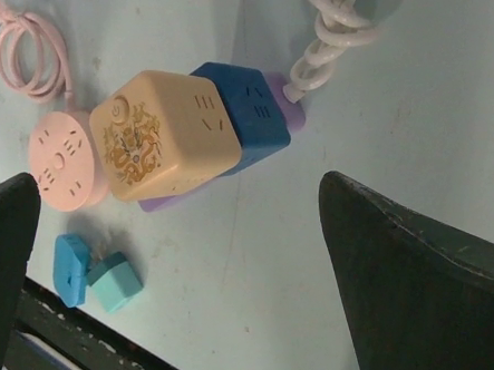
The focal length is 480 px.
Please estimate how far the beige plug cube at x=160, y=125 lies ahead of the gripper tips along its pointing axis. Answer: 6.9 cm
Fingers closer to the dark blue cube at x=242, y=86 or the small round button at x=120, y=105? Answer: the small round button
Give me the side offset to the beige plug cube at x=160, y=125, measured from the fingertips. Answer: left: 0.9 cm
